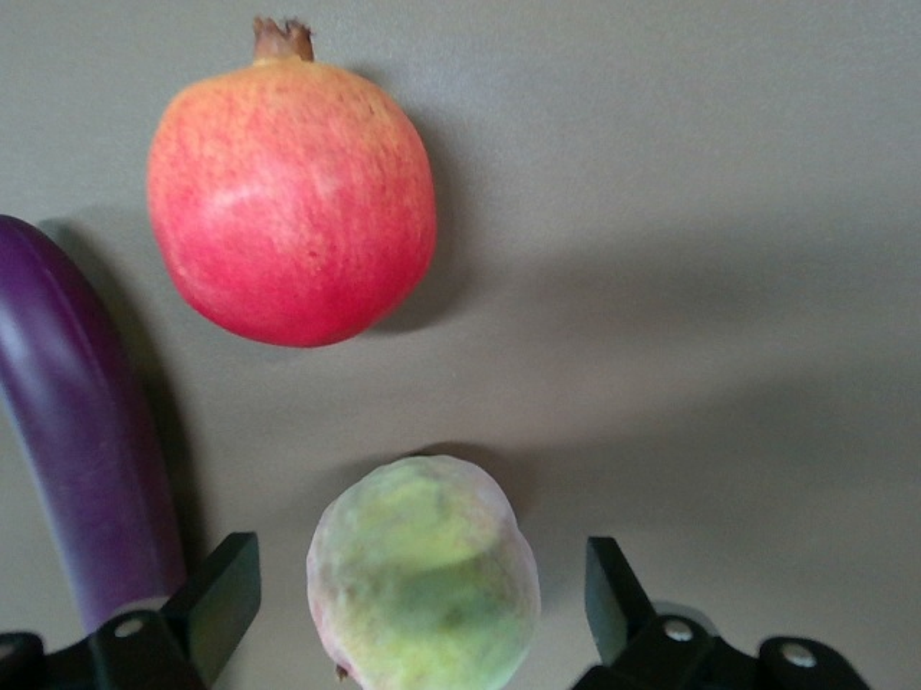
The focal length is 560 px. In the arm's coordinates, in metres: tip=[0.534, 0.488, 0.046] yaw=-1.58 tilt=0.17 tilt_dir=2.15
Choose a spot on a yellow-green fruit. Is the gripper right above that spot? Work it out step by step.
Yellow-green fruit: at (420, 568)
Spot straight below the gripper: (427, 549)
Gap right in the picture ~ 0.000 m
Gap up in the picture ~ 0.000 m
Picture right, in the arm's axes = (cos(yaw), sin(yaw)) = (cos(-1.58), sin(-1.58)) = (-0.009, -1.000)
Picture up, in the arm's axes = (-sin(yaw), cos(yaw)) = (1.000, -0.009)
Move = gap right * picture right + gap up * picture up = 0.000 * (-0.009, -1.000) + 0.000 * (1.000, -0.009) = (0.000, 0.000) m
Target = tip + move = (0.534, 0.488) + (0.000, 0.000) = (0.534, 0.488) m
Length of the move = sqrt(0.000**2 + 0.000**2) = 0.000 m
Lined up (within 0.02 m)? 0.000 < 0.02, so yes
